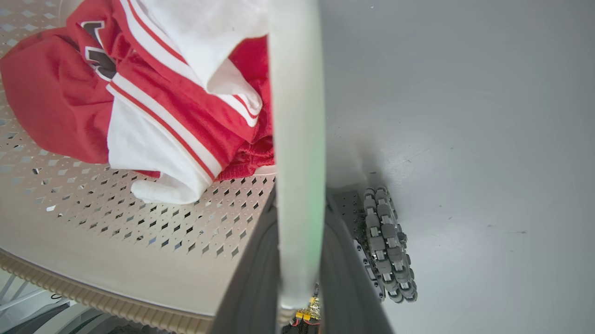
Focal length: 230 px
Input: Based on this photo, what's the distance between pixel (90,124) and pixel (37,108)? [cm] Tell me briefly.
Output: Around 5.5 centimeters, point to point.
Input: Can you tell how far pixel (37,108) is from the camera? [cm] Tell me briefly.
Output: 19.5 centimeters.
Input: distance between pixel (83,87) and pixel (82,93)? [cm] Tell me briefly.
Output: Close to 0.6 centimeters.
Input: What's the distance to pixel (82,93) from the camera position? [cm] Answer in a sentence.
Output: I'd estimate 19.2 centimeters.
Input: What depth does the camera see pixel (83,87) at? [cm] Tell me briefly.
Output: Somewhere near 19.2 centimeters.
